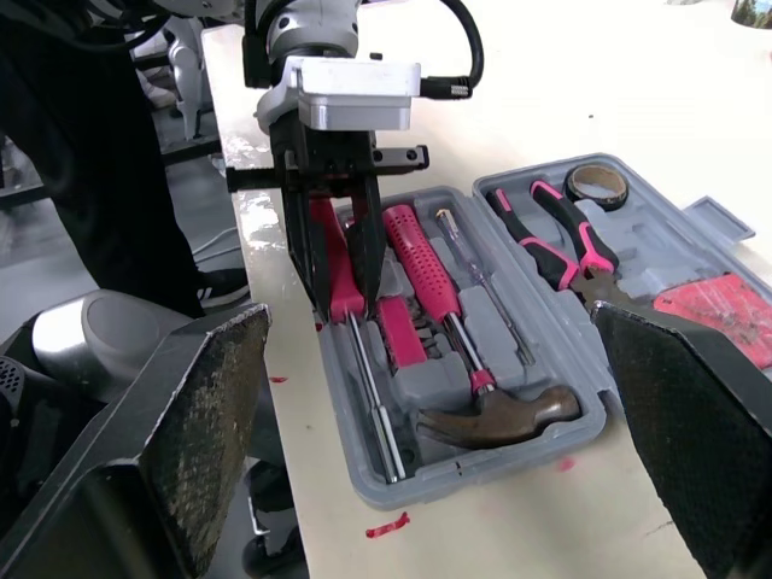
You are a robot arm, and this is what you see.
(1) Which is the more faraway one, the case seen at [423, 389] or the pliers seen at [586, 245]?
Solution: The pliers.
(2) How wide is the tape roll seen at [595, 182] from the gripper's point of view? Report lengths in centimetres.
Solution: 4.2 cm.
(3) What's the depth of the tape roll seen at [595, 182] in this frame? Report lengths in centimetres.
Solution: 33.9 cm.
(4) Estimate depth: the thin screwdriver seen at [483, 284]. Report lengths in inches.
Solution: 11.1 in.
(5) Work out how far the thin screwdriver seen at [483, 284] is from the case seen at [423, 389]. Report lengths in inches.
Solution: 3.2 in.
